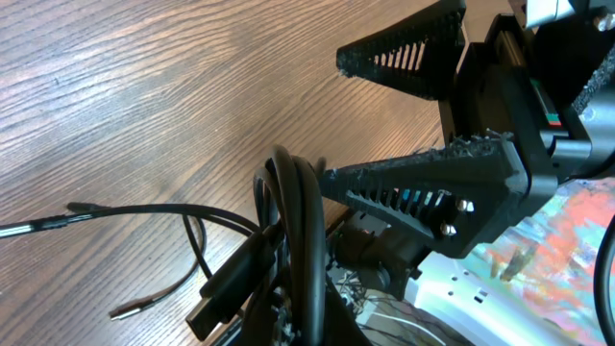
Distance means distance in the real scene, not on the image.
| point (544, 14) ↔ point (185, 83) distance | 0.348 meters. |
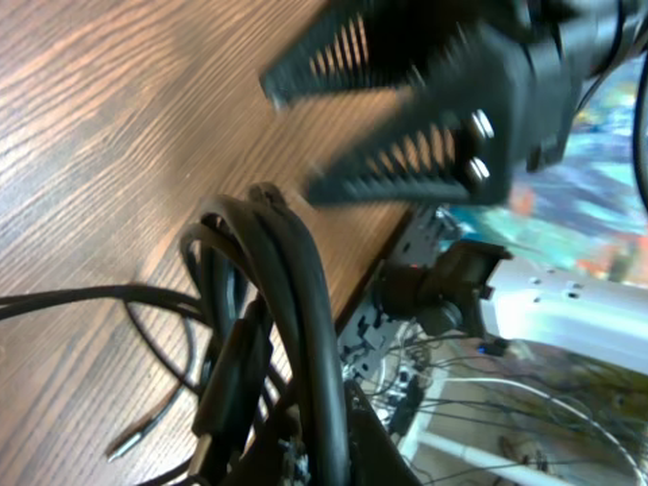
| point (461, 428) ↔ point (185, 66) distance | 1.905 meters. |
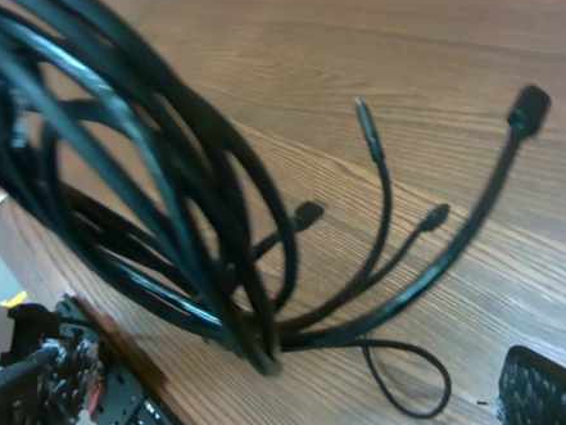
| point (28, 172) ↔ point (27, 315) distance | 0.413 meters. |
